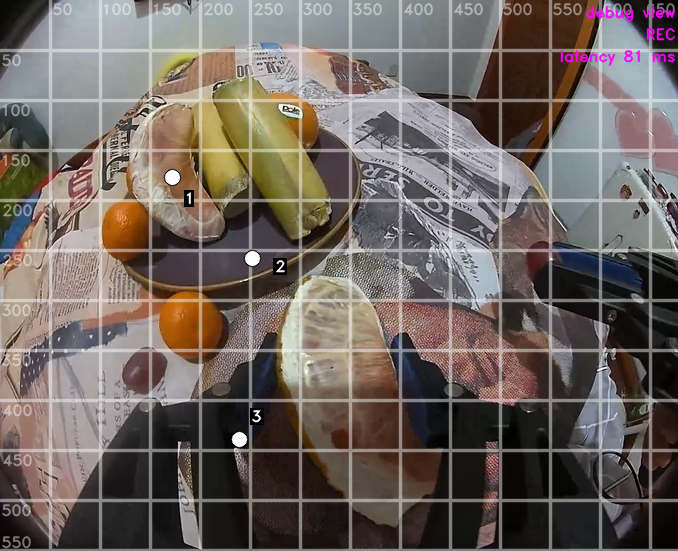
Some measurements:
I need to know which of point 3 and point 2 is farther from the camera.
Point 2.
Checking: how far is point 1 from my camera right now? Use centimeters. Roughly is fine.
Roughly 13 cm.
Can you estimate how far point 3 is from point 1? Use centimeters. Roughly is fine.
Roughly 15 cm.
